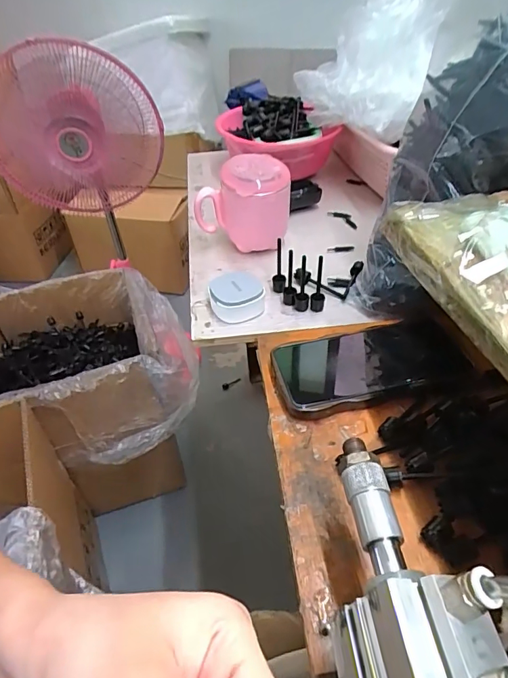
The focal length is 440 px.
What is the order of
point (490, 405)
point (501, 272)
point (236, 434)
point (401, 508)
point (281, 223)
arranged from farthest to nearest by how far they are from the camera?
point (236, 434) > point (281, 223) > point (490, 405) > point (401, 508) > point (501, 272)

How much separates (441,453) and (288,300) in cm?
21.8

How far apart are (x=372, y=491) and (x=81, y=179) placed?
0.95m

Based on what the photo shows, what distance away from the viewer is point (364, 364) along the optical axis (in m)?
0.58

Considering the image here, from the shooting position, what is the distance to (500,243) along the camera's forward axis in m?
0.26

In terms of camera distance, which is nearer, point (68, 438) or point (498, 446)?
point (498, 446)

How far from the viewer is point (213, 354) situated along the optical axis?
4.746 ft

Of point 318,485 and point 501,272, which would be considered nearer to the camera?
point 501,272

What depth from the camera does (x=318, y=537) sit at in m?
0.29

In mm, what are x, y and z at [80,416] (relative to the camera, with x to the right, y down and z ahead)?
(-305, 136, 779)

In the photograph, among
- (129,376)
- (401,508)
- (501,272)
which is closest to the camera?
(501,272)

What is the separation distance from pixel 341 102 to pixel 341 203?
12.5cm

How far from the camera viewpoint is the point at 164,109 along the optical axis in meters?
1.46

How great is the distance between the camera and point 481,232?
264 millimetres

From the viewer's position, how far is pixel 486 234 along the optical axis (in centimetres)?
26.3

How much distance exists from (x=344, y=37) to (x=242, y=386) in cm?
94.9

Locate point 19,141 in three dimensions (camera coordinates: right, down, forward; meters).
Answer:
(-0.513, -0.432, 0.970)

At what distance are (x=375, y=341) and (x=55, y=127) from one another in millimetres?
729

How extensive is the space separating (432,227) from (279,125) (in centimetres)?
44.3

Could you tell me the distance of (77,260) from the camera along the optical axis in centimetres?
176.5

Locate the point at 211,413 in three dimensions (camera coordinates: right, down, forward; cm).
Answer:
(-12.2, 21.5, 127.4)

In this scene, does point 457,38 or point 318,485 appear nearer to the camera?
point 318,485

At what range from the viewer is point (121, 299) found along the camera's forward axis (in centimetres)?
105.3
